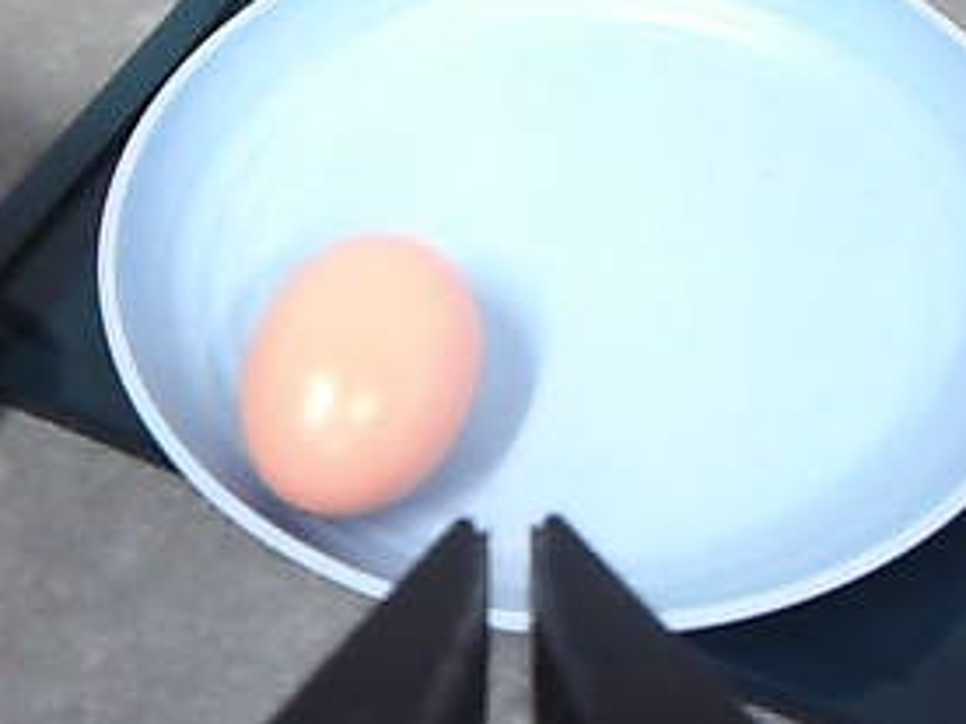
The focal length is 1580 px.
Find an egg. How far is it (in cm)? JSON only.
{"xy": [358, 379], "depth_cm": 28.6}
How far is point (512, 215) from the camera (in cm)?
35.9
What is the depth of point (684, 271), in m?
0.346
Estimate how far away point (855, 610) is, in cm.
29.5
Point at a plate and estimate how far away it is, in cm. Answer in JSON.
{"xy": [747, 208], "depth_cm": 35.7}
